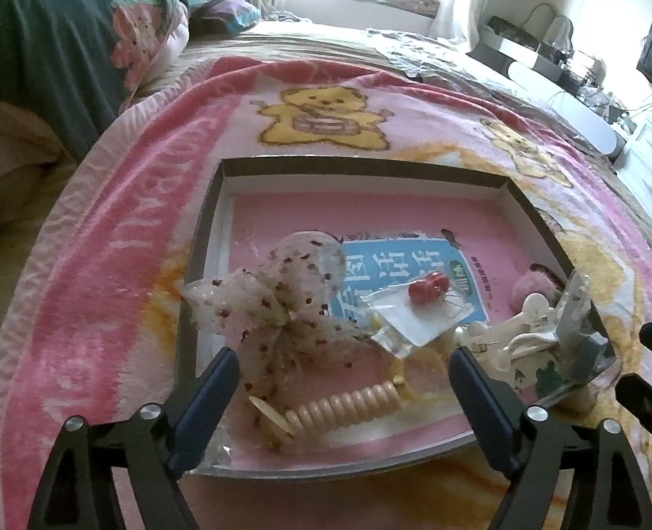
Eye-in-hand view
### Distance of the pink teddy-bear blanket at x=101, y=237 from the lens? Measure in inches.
8.3 inches

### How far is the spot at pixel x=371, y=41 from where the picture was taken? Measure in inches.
36.9 inches

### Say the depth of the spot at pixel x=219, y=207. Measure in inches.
8.7 inches

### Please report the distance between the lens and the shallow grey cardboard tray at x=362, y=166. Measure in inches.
10.1 inches

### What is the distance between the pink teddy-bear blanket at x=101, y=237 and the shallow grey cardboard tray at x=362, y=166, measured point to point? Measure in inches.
9.7 inches

